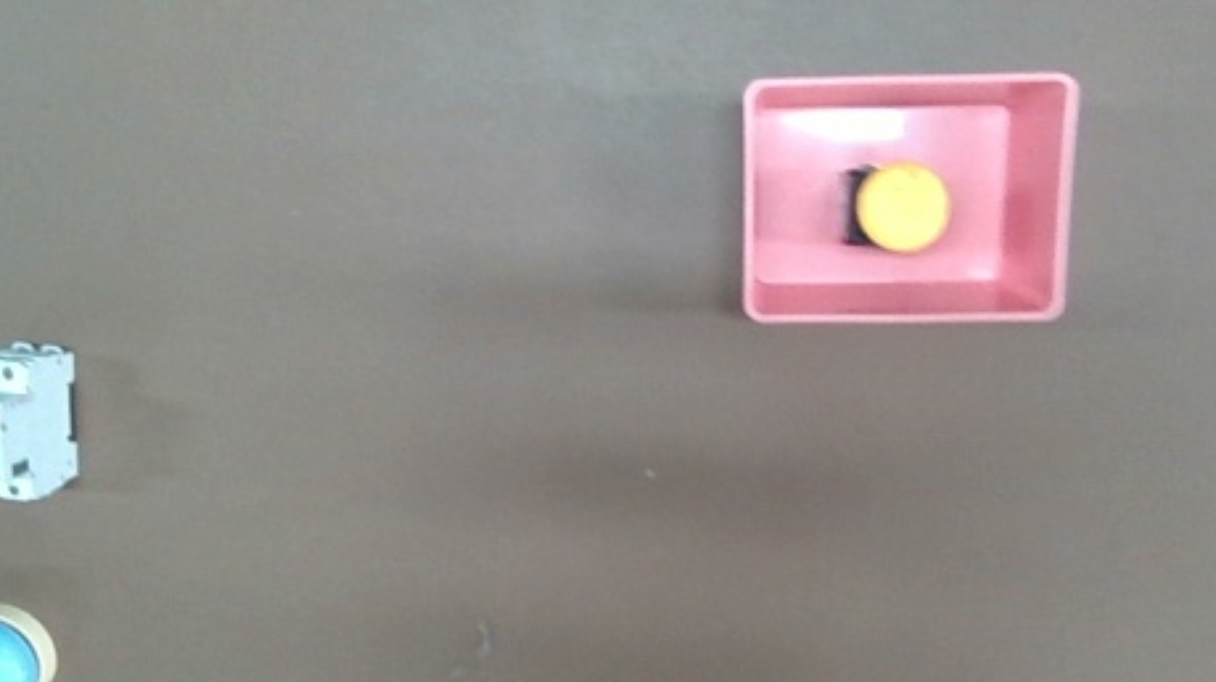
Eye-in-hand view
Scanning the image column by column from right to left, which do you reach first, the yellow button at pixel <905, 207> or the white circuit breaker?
the yellow button

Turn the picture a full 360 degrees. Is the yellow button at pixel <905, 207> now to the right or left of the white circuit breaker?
right

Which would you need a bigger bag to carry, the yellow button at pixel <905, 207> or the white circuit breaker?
the white circuit breaker

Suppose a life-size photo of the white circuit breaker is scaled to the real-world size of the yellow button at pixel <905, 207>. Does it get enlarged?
no

